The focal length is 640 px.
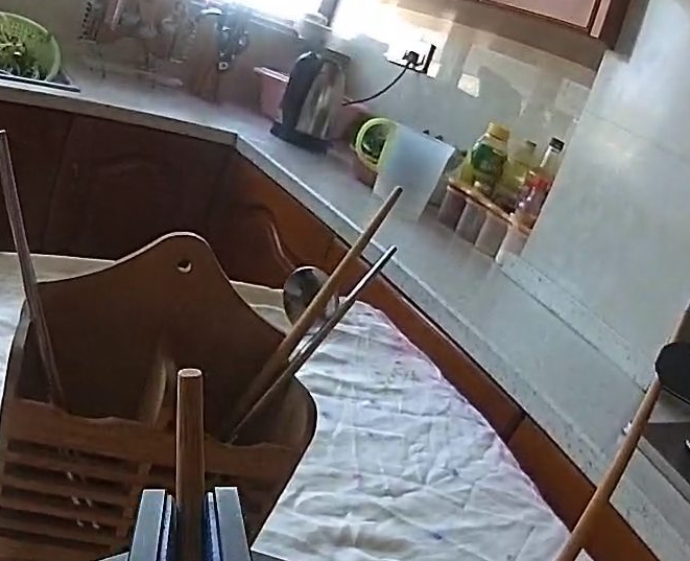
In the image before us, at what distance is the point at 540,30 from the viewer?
1.254 meters

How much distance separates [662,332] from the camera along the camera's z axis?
91.2 centimetres

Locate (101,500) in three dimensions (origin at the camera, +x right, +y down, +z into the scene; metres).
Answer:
(-0.115, 0.107, 0.283)

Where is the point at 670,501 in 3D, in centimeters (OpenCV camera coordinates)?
(36.2, 21.7, 59.9)

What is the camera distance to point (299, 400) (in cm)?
31.9

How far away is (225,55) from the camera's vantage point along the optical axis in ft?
5.441

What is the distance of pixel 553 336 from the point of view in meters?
0.943

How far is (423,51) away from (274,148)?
0.658m

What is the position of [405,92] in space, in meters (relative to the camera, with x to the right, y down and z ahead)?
(0.191, -0.536, 1.806)

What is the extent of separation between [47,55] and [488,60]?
3.520ft

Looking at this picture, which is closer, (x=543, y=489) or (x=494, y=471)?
(x=494, y=471)

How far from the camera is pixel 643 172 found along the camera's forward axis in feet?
3.182

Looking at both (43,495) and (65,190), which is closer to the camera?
(43,495)

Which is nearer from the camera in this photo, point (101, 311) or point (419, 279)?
point (101, 311)

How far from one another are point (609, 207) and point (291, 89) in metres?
0.777

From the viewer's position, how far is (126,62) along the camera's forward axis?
5.147 feet

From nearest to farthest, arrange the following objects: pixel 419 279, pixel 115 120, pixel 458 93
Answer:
pixel 419 279 → pixel 115 120 → pixel 458 93

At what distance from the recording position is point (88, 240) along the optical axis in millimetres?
1329

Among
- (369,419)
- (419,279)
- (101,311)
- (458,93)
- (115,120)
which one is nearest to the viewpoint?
(101,311)

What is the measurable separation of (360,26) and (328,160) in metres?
0.789

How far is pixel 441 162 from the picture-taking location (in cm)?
123.8

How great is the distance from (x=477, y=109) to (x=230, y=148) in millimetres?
639

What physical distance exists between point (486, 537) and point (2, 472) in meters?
0.398
